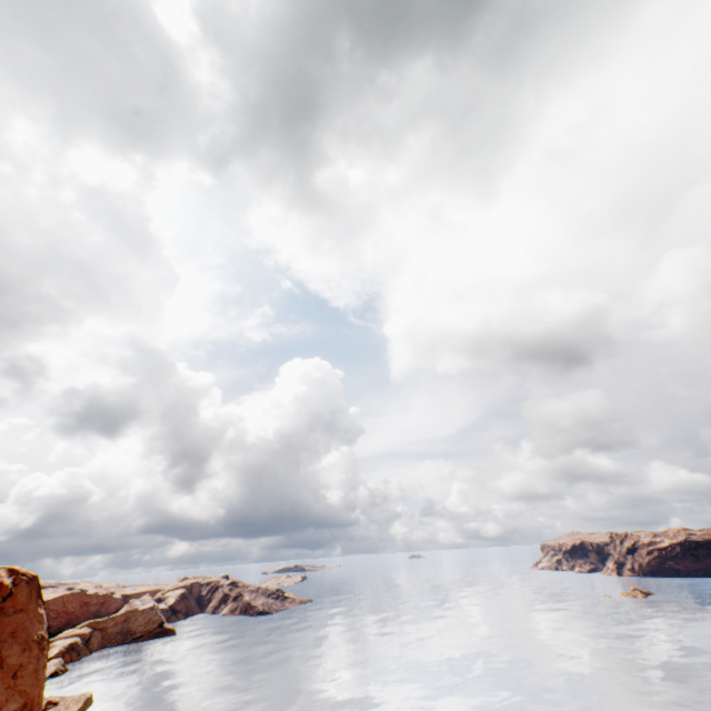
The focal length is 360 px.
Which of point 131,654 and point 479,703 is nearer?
point 479,703

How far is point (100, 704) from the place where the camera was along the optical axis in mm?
53344

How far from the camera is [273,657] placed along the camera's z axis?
2753 inches

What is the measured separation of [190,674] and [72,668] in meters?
30.0

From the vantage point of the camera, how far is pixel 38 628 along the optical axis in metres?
38.2

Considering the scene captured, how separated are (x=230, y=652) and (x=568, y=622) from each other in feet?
243

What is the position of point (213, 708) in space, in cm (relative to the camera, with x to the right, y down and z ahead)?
(-1974, 4914, 4953)

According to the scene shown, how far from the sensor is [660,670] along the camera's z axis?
51.3m

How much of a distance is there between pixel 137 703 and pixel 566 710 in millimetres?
59095

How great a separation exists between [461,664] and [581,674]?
17595 mm

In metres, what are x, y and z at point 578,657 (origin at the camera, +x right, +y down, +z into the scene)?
(36.73, 49.74, 58.62)

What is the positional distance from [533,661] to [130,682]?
68532mm

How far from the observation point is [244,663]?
6719 centimetres

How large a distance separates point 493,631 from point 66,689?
80.7 m

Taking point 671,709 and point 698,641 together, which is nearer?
point 671,709

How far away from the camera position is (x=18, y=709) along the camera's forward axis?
107ft

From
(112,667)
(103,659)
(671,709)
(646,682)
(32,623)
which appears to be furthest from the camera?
(103,659)

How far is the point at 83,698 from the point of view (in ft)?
169

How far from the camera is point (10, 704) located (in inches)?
1271

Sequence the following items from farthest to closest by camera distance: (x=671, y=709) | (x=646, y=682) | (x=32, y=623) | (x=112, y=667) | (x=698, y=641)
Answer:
(x=112, y=667) > (x=698, y=641) > (x=646, y=682) > (x=671, y=709) > (x=32, y=623)

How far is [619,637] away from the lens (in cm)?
6694

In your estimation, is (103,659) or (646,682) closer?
(646,682)

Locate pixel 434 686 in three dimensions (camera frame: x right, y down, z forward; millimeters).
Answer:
(11514, 47908, 51531)
